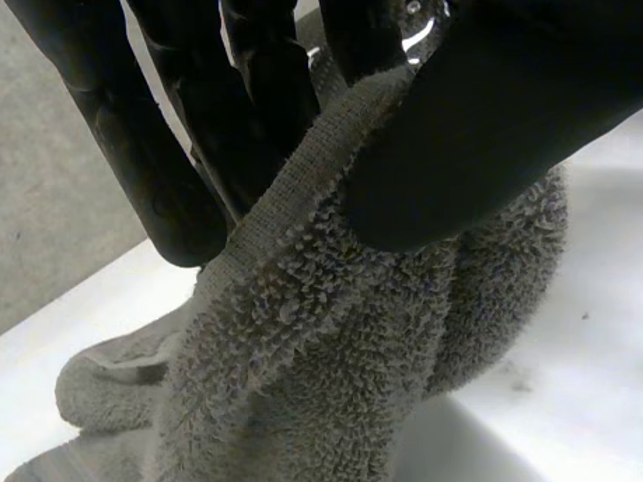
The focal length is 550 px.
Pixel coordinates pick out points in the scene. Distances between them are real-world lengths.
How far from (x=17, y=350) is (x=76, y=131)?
30.4 cm

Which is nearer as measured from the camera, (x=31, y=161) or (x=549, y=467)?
(x=549, y=467)

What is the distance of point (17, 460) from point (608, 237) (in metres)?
0.489

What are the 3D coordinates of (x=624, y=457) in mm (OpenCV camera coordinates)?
(150, 108, 263)

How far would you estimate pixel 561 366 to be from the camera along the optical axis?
12.81 inches

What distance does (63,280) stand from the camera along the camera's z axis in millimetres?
790

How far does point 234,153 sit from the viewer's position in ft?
0.446

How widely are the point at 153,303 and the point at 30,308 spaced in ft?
0.971

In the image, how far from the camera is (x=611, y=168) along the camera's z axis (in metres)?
0.478

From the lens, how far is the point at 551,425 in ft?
0.966

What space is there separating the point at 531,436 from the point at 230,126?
0.248 metres

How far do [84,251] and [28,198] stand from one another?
0.102 meters

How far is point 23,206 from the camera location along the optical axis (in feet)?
2.467

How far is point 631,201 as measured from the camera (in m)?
0.429

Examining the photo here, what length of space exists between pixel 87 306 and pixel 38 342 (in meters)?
0.068

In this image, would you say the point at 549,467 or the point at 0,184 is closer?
the point at 549,467

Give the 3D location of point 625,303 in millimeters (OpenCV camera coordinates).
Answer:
(196, 40, 346)

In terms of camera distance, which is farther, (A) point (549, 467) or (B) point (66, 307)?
(B) point (66, 307)

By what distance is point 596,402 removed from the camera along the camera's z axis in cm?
29.5

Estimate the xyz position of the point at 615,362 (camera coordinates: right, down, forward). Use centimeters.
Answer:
(17.2, 7.1, 31.2)

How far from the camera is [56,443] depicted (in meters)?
0.425
